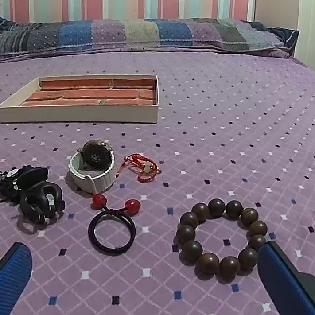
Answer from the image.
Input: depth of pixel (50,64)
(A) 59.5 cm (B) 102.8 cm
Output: B
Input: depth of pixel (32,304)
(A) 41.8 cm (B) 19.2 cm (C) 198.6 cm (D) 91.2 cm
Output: B
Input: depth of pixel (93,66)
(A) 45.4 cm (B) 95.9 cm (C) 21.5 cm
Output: B
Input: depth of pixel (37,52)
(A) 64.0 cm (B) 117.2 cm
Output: B
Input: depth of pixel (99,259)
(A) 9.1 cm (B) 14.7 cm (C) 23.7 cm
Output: C
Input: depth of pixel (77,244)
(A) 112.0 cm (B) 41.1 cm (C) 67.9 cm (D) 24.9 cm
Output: D
